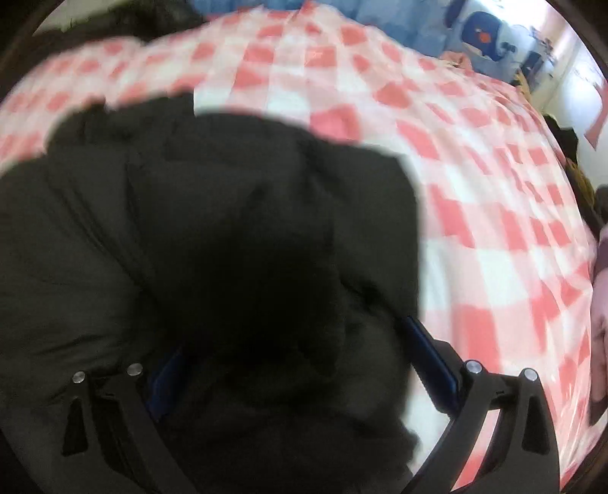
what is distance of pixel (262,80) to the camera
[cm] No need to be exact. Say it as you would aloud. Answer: thirty centimetres
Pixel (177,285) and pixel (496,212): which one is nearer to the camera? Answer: pixel (177,285)
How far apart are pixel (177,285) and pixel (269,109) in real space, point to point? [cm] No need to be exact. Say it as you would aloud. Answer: twenty-five centimetres
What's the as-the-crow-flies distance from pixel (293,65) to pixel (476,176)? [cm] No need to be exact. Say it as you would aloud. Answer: thirty-six centimetres
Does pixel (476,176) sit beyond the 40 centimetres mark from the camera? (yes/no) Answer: no
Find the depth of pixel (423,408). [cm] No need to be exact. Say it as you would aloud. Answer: twelve centimetres
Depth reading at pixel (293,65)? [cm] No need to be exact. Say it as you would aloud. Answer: thirty-three centimetres
